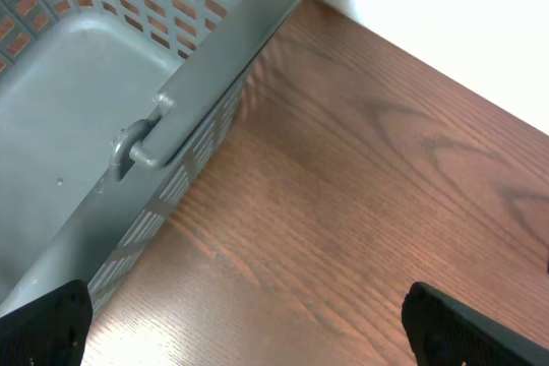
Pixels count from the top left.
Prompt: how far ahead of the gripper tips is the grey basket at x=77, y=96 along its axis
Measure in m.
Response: 0.318 meters.

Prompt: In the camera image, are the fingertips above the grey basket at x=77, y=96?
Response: No.

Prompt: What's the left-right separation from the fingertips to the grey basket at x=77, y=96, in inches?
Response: 7.7 inches left.

